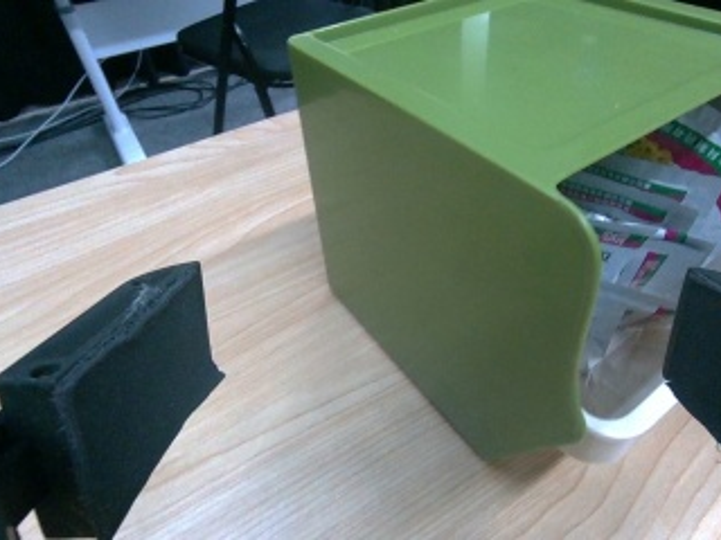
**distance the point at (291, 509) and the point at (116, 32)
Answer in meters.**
Roughly 1.681 m in a straight line.

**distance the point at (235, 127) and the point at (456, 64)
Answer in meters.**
Roughly 1.548 m in a straight line.

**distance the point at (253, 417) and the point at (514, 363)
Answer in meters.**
Roughly 0.123 m in a straight line.

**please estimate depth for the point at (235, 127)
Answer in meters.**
1.597 m.

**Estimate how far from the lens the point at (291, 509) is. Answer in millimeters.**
184 mm.

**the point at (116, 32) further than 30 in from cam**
Yes

